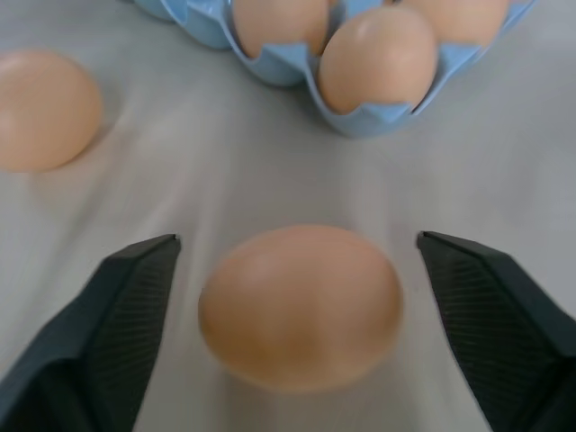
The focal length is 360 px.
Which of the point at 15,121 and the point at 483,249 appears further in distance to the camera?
the point at 15,121

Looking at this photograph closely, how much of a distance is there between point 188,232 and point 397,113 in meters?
0.080

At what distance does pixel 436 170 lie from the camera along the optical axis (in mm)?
134

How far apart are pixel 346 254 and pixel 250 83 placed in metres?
0.110

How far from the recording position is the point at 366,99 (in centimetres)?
11.9

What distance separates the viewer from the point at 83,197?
13.7 centimetres

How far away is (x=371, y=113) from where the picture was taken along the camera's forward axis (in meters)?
0.116

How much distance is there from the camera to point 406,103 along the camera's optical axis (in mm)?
118

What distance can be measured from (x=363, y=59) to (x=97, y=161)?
11.1 cm

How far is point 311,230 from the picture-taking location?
0.336 ft

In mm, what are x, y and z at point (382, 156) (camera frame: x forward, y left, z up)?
(139, -38, 23)

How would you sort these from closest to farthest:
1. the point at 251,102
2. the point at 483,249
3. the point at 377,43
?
the point at 483,249, the point at 377,43, the point at 251,102

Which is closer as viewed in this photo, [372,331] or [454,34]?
[372,331]

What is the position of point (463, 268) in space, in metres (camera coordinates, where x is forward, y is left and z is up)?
(0.078, -0.040, -0.012)

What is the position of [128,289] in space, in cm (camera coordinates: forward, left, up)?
(6.7, 2.9, -1.4)

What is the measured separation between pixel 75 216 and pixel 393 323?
4.62 inches

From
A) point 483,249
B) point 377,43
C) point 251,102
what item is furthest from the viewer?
point 251,102

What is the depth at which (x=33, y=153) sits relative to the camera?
0.123m

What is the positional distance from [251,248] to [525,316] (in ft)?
0.206

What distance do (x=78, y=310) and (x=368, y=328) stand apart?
58 mm

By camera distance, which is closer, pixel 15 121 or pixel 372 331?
pixel 372 331

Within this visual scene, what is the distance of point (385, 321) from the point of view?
0.082m

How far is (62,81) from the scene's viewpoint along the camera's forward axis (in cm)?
12.5
